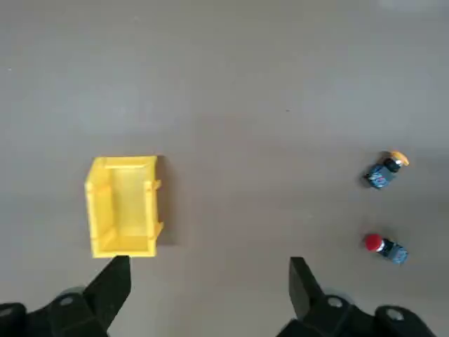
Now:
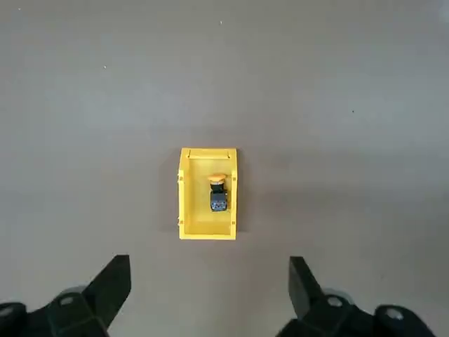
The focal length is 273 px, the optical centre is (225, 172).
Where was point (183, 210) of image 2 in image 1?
[96, 226]
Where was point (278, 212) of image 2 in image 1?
[209, 222]
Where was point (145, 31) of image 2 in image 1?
[47, 30]
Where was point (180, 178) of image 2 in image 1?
[89, 191]
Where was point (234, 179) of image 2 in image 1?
[148, 190]
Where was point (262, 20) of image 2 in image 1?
[175, 13]
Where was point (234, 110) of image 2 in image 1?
[152, 114]
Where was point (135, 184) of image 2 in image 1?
[51, 198]
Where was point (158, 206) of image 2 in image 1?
[79, 221]
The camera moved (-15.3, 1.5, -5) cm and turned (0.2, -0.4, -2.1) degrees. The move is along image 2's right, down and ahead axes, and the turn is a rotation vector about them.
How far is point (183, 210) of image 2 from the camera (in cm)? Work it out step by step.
Same point in image 1: (96, 226)
Lens distortion: small
Corrected for the turn = (96, 226) rotated by (-0.2, 0.4, 2.1) degrees = (96, 222)
Disparity in x = 96 − 183 = -87 px
Pixels from centre = 96 − 225 = -129 px
Depth = (focal length × move right − pixels from centre × move ahead) ÷ disparity = (273 × (-15.3) − (-129) × (-5)) ÷ (-87) = (-4176.9 − 645) ÷ (-87) = -4821.9 ÷ (-87) = 55.4 cm
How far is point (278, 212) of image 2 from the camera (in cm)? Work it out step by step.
Same point in image 1: (209, 222)
Lens distortion: small
Corrected for the turn = (209, 222) rotated by (-0.2, 0.4, 2.1) degrees = (209, 222)
Disparity in x = 209 − 278 = -69 px
Pixels from centre = 209 − 225 = -16 px
Depth = (focal length × move right − pixels from centre × move ahead) ÷ disparity = (273 × (-15.3) − (-16) × (-5)) ÷ (-69) = (-4176.9 − 80) ÷ (-69) = -4256.9 ÷ (-69) = 61.7 cm
